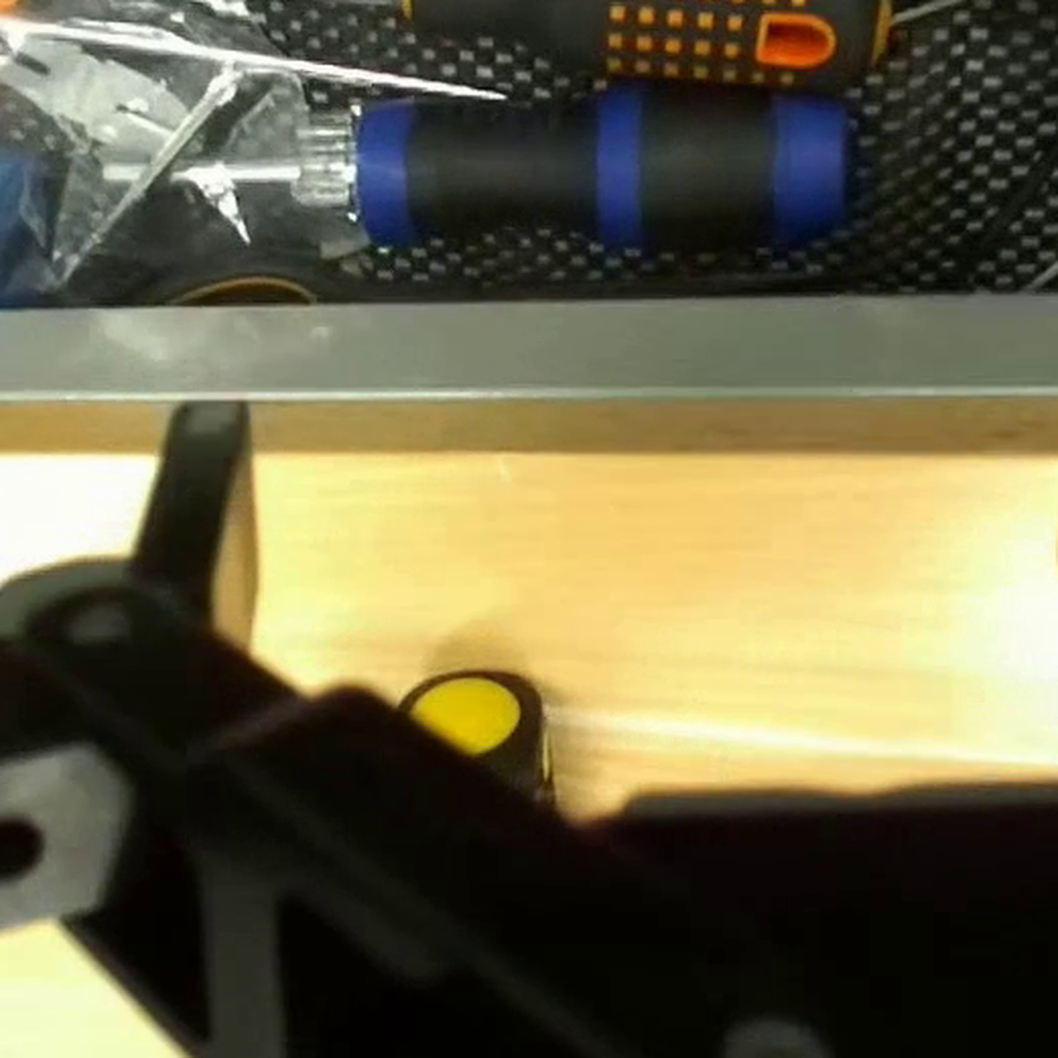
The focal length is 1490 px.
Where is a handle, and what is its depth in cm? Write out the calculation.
Position in the image: (650, 167)
Edge pixels: (355, 160), (847, 173)
Size in the image = √((847 - 355)² + (173 - 160)²) = 492 px
Physical size ≈ 13.0 cm
Distance = focal length · physical size / size in the image = 1490 · 13.0 / 492 = 39.4 cm
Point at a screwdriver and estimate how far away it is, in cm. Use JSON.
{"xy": [685, 9], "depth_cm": 37.7}
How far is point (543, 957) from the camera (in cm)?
7.4
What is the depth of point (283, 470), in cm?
32.4
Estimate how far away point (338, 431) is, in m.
0.324
